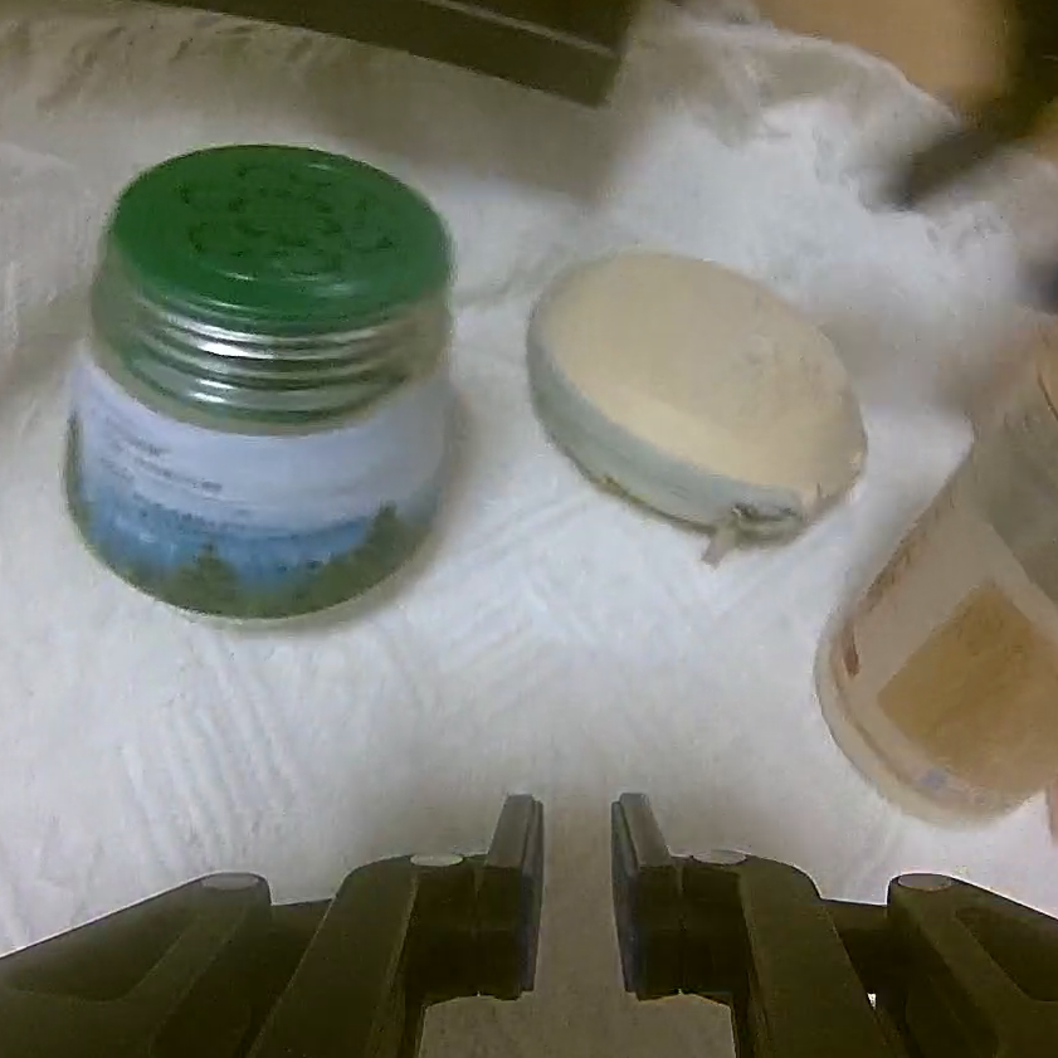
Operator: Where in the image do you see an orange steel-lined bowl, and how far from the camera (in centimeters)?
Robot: Can't see any orange steel-lined bowl.
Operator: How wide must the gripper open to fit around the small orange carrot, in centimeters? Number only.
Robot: Not in view.
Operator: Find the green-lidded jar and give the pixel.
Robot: [263, 386]
